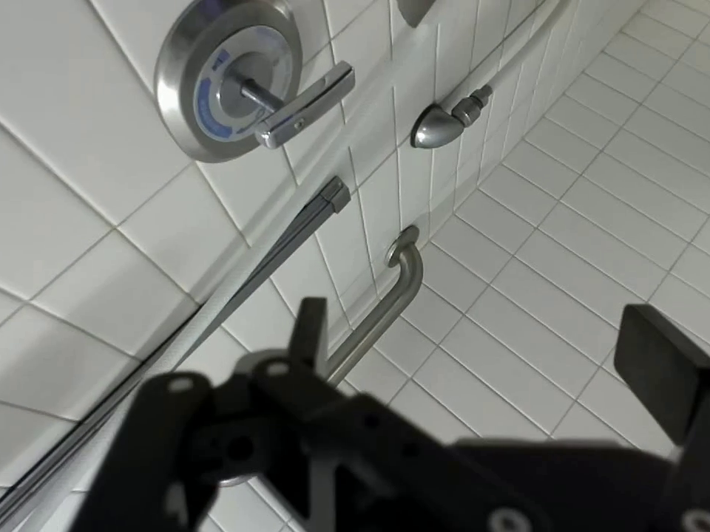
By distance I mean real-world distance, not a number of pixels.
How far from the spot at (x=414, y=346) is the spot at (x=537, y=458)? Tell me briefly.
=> 84.5 centimetres or so.
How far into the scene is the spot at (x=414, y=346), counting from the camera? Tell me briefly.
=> 92.7 centimetres, roughly.
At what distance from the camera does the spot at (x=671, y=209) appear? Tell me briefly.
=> About 99.6 centimetres from the camera.
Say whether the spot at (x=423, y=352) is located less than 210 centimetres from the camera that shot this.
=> yes
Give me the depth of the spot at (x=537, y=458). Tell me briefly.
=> Depth: 9.1 centimetres.
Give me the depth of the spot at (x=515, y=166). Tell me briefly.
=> Roughly 109.5 centimetres.
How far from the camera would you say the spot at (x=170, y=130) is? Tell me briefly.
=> Estimated at 36.9 centimetres.
